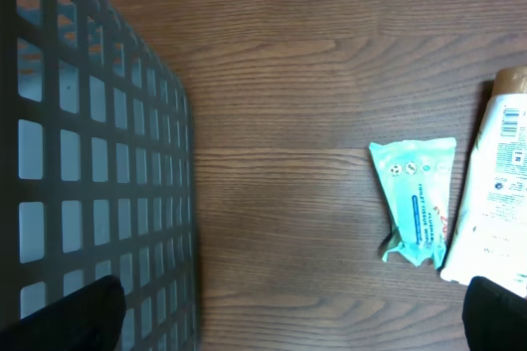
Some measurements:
The Euclidean distance from the gripper fingertips to the teal pouch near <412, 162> is 25.6 centimeters.
Looking down the gripper's axis, the fingertips are behind the tube near <489, 254> by 17.3 centimeters.
Relative to the gripper, the tube near <489, 254> is on the right.
